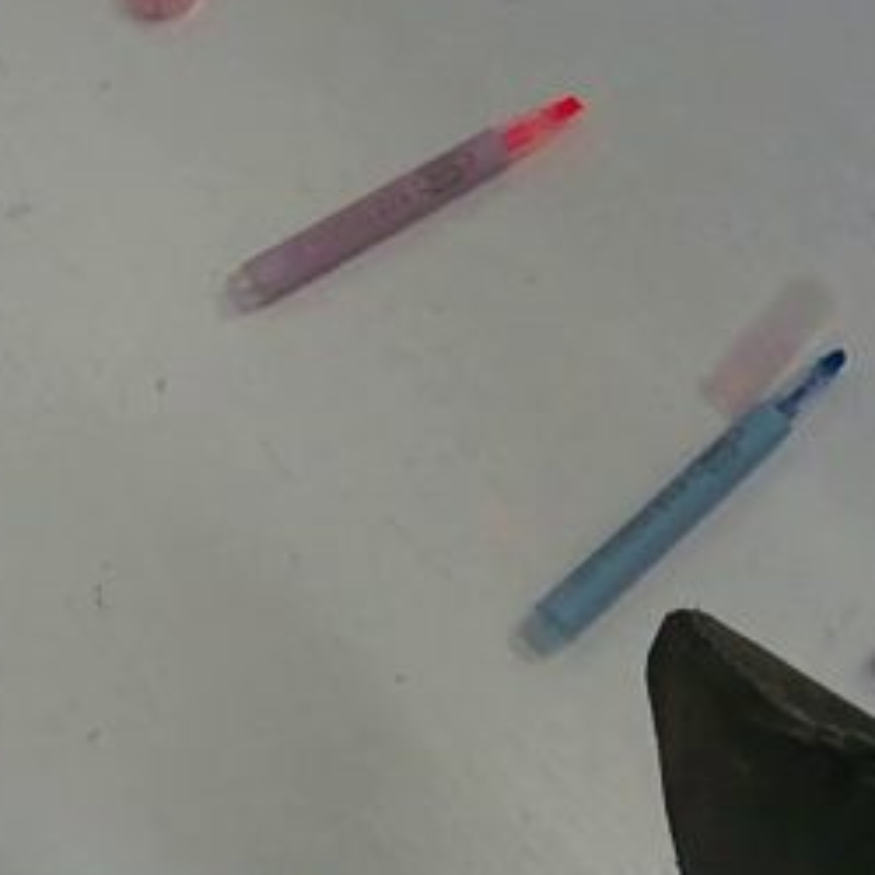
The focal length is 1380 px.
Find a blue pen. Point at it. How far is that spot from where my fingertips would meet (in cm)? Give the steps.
Where the fingertips would meet: at (282, 642), depth ≈ 14.9 cm
Blue pen: at (726, 467), depth ≈ 32.4 cm
Ahead = object depth − fingertip depth = 32.4 − 14.9 = 17.5 cm
Right of the fingertips ≈ 9.7 cm
Down from the fingertips ≈ -2.2 cm
Total distance = √(ahead² + right² + down²) = √(17.5² + 9.7² + (-2.2)²) = 20.1 cm
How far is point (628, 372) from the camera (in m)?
0.34
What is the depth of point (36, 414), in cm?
34.9
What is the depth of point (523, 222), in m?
0.36
